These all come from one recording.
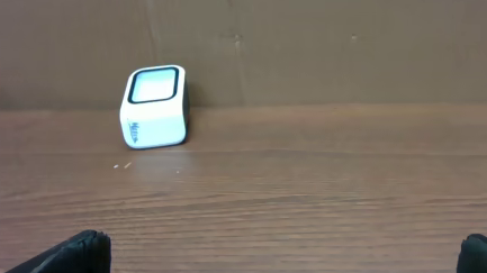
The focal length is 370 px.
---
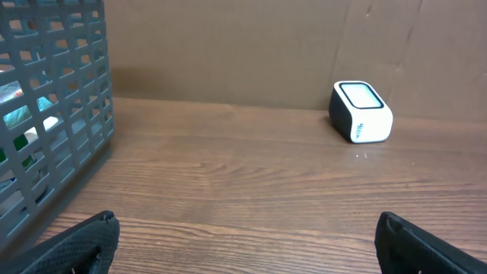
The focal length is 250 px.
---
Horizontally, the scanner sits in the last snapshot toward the right.
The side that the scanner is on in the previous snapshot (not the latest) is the left.
